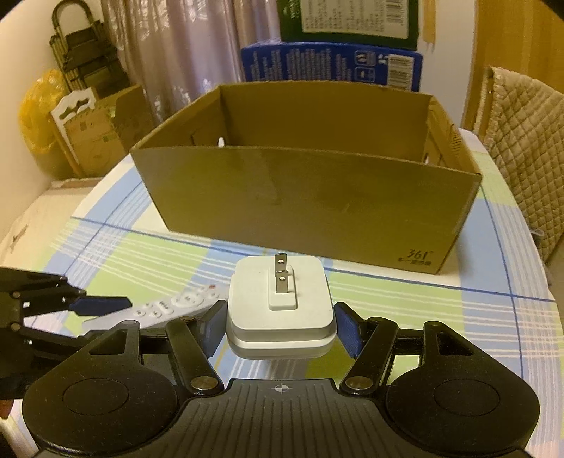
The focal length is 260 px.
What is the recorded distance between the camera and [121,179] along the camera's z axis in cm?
45.7

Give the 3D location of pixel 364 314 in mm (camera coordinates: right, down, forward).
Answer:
(78, 66, 234)

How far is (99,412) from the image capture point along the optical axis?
3.8 centimetres

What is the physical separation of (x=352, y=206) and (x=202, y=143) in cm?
25.9

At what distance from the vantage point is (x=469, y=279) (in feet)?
0.786

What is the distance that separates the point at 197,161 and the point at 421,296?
254 mm

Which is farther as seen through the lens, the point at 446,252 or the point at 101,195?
the point at 101,195

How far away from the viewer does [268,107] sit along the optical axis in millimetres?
376

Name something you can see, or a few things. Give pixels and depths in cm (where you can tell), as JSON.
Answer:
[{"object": "white plug adapter", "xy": [280, 310], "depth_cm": 12.2}, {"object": "yellow bag", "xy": [39, 109]}]

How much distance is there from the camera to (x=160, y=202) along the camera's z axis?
11.46 inches

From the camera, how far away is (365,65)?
304mm

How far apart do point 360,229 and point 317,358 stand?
12.1 cm

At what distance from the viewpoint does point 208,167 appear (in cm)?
22.7

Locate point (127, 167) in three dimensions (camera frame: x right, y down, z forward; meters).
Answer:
(-0.334, -0.165, 0.486)

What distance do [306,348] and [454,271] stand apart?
0.741 ft

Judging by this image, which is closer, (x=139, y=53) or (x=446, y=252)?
(x=446, y=252)

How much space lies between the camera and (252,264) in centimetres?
14.6

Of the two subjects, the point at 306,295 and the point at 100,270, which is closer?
the point at 306,295
